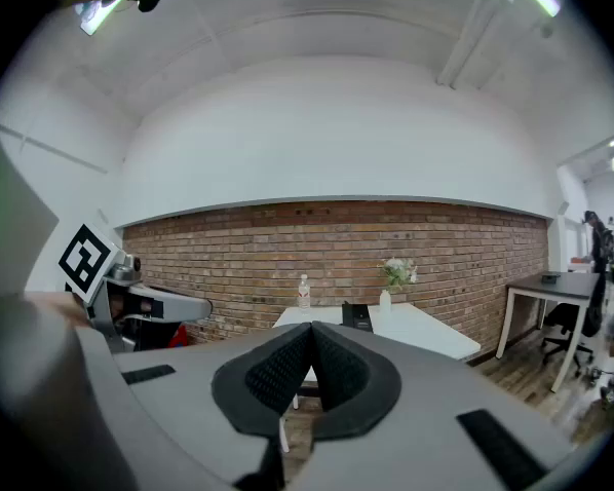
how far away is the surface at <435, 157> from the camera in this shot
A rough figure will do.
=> 80 centimeters.
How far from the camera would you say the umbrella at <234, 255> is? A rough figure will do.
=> I'd need a view that shows the umbrella, and this one doesn't.
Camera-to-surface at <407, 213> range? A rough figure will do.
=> 94 centimeters.
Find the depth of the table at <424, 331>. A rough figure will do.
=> 52 centimeters.
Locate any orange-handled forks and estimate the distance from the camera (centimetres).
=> I'd need a view that shows the orange-handled forks, and this one doesn't.
